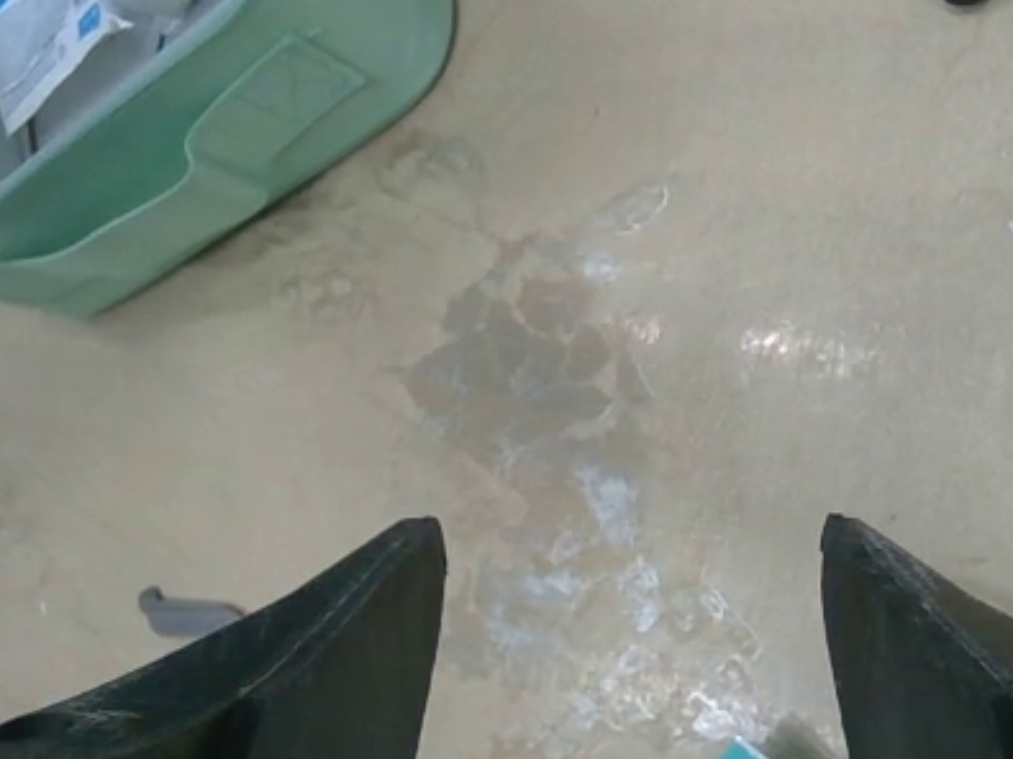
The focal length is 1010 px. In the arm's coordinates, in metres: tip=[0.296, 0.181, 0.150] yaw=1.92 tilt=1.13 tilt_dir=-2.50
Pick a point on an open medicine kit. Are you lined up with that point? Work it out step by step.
Open medicine kit: pixel (321, 8)
Going straight down, the gripper lands at: (893, 565)
Error right in the image ≈ -0.148 m
Error up in the image ≈ 0.168 m
Image right, in the arm's axes = (cos(yaw), sin(yaw)) = (cos(1.92), sin(1.92)) = (-0.342, 0.940)
Image up, in the arm's axes = (-sin(yaw), cos(yaw)) = (-0.940, -0.342)
Move = error right × image right + error up × image up = -0.148 × (-0.342, 0.940) + 0.168 × (-0.940, -0.342) = (-0.107, -0.197) m
Goal = tip + move = (0.296, 0.181) + (-0.107, -0.197) = (0.189, -0.016) m
Distance to move = √((-0.107)² + (-0.197)²) = 0.224 m
Lined up (within 0.02 m)? 0.224 ≥ 0.02, so no
